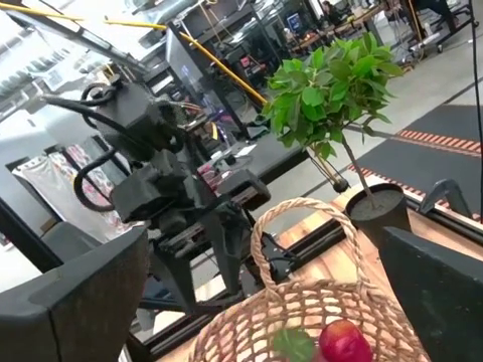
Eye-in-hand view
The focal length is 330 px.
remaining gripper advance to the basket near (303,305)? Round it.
~26 cm
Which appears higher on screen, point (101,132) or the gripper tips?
Point (101,132)
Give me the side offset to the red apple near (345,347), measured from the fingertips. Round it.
Right: 12 cm
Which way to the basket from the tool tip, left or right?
Right
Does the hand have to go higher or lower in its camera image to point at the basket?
Down
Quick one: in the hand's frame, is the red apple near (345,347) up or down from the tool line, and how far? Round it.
Down: 27 cm
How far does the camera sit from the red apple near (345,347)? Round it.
~40 cm
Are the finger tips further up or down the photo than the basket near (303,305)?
Up
